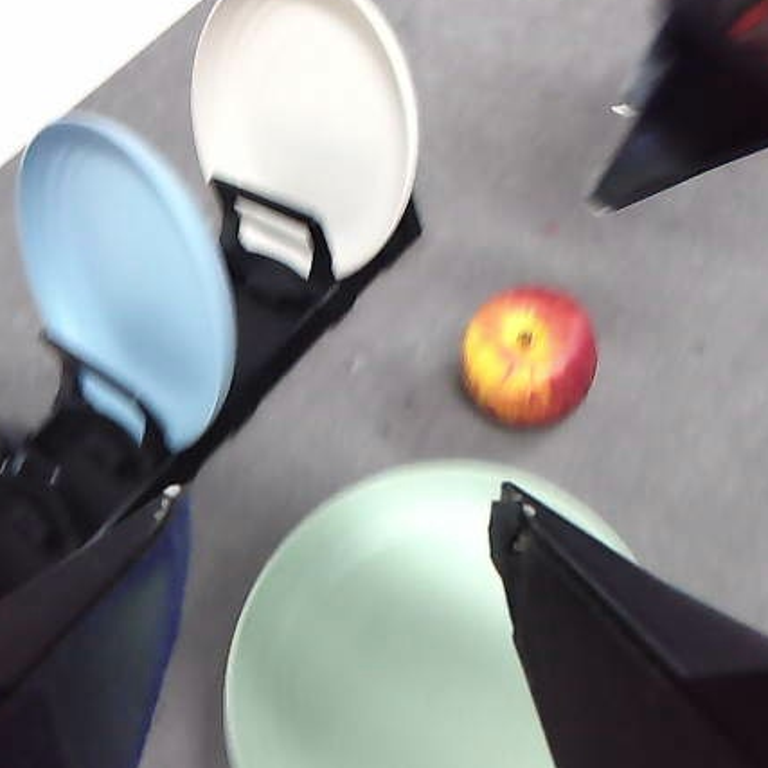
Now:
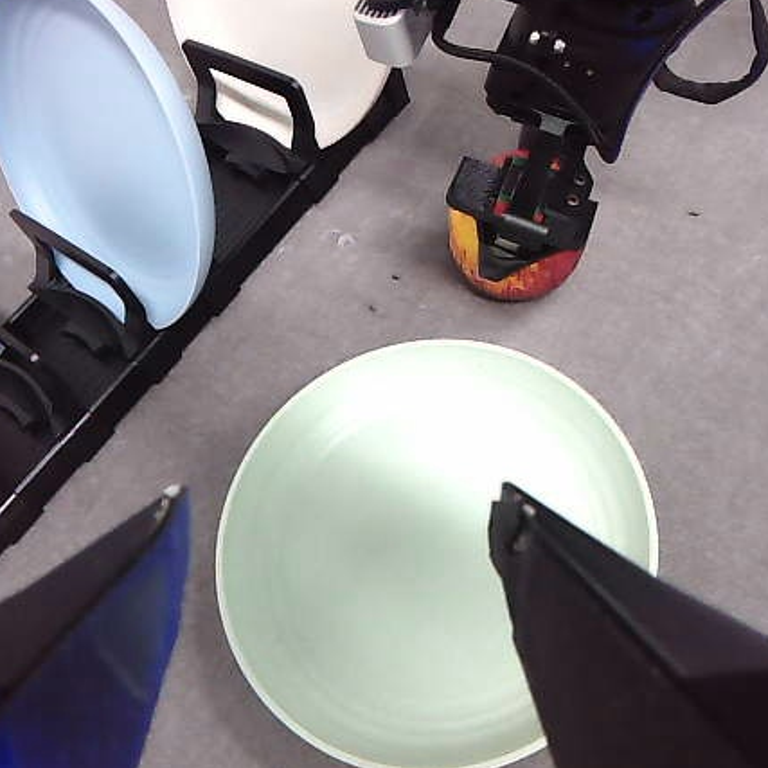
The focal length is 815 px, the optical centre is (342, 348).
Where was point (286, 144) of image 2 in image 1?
[304, 275]
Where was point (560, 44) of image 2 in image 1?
moved
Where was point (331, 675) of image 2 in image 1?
out of view
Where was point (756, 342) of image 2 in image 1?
[765, 478]
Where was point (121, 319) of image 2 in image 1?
[139, 437]
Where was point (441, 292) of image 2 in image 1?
[453, 417]
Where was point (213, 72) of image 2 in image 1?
[236, 207]
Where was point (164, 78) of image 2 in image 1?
[190, 215]
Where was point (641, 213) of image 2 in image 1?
[649, 345]
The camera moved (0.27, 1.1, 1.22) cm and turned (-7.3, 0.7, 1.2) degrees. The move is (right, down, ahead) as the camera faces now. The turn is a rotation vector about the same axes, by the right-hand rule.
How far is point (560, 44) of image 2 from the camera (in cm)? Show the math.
In image 1: it moved, so can't triangulate
Depth: about 31.7 cm
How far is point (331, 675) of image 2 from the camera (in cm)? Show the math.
In image 1: out of view, so can't triangulate
Depth: about 37.0 cm
